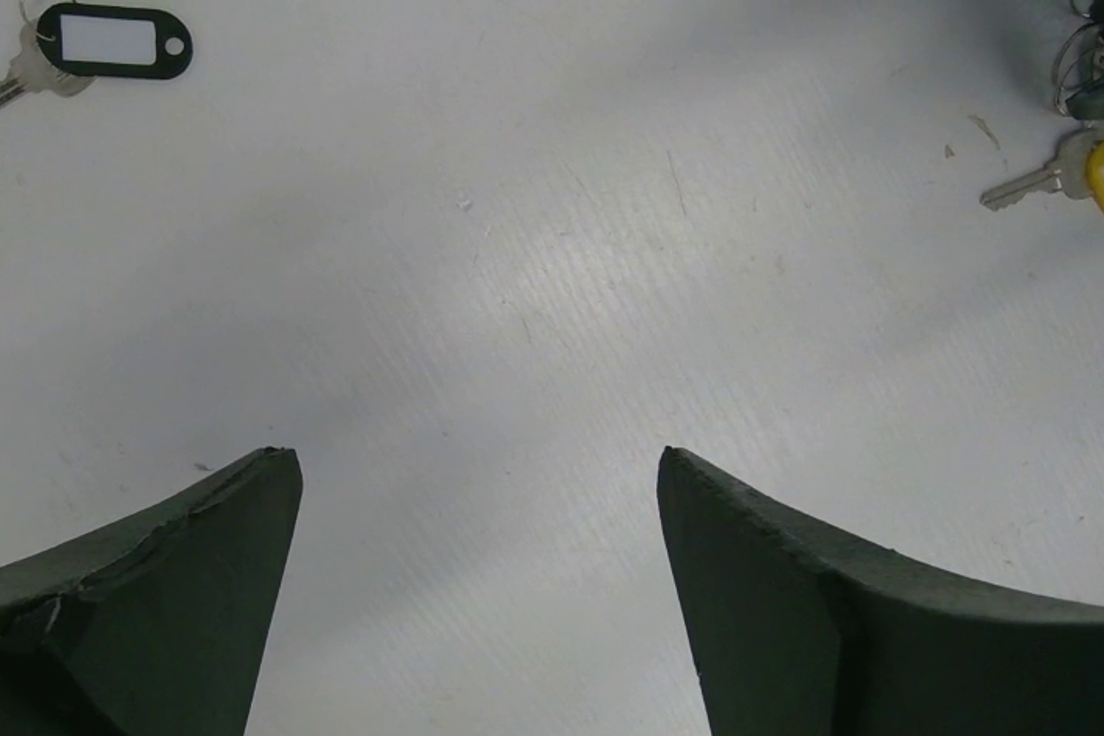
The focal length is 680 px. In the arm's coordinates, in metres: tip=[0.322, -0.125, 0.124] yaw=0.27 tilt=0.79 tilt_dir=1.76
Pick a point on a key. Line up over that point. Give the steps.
Key: at (33, 77)
Where the gripper would land: (456, 405)
Gap right in the image ~ -0.143 m
Gap up in the image ~ 0.112 m
Image right, in the arm's axes = (cos(yaw), sin(yaw)) = (cos(0.27), sin(0.27)) = (0.964, 0.267)
Image up, in the arm's axes = (-sin(yaw), cos(yaw)) = (-0.267, 0.964)
Move = gap right * image right + gap up * image up = -0.143 * (0.964, 0.267) + 0.112 * (-0.267, 0.964) = (-0.168, 0.070) m
Target = tip + move = (0.322, -0.125) + (-0.168, 0.070) = (0.154, -0.055) m
Length of the move = sqrt((-0.168)**2 + 0.070**2) = 0.182 m
Lined up to begin with (within 0.02 m)? 0.182 >= 0.02, so no
